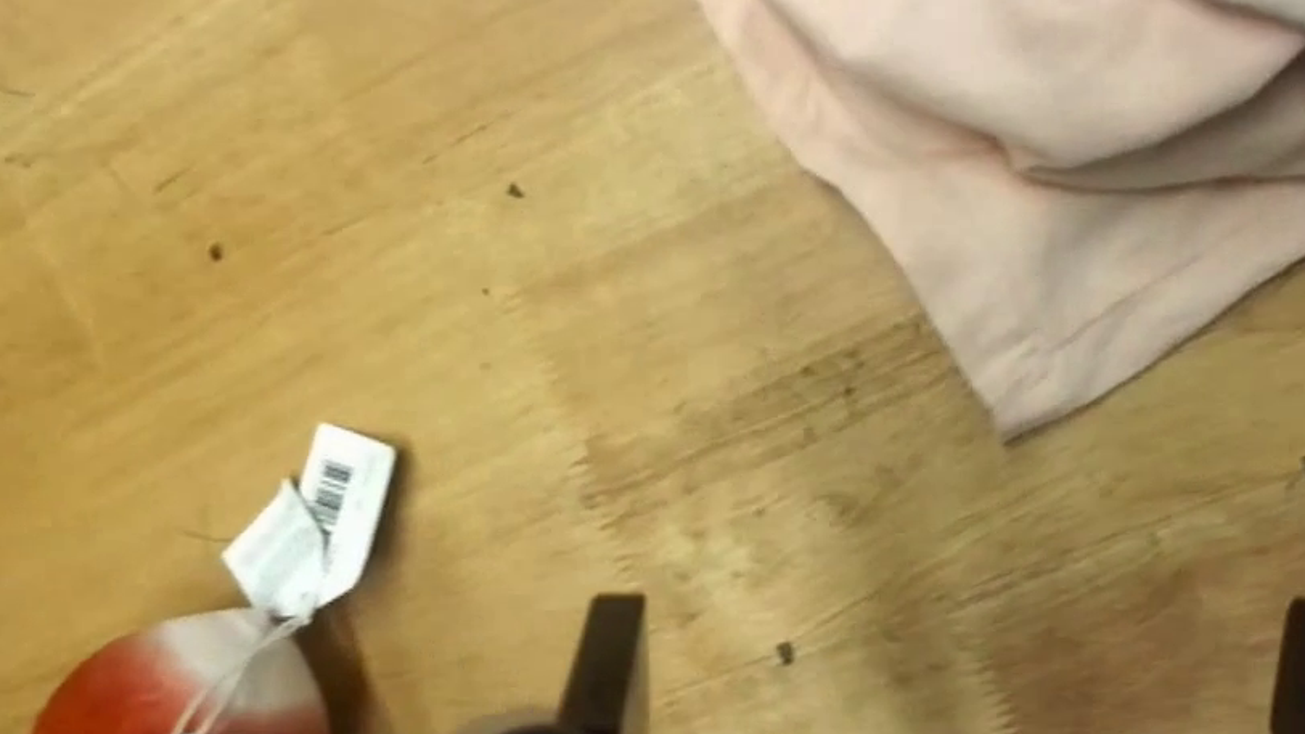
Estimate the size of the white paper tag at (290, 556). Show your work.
Actual size ~ 3.1 cm
Edge pixels: (251, 601), (318, 525)
Size in pixels = sqrt((318 - 251)**2 + (601 - 525)**2) = 101 px
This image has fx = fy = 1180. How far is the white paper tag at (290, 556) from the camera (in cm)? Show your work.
Distance from the camera = focal length * actual size / size in pixels = 1180 * 3.1 / 101 = 36.2 cm
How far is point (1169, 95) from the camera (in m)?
0.23
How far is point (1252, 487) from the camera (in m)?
0.29
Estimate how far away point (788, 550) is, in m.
0.32
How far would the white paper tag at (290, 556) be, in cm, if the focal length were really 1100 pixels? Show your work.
Distance from the camera = focal length * actual size / size in pixels = 1100 * 3.1 / 101 = 33.8 cm
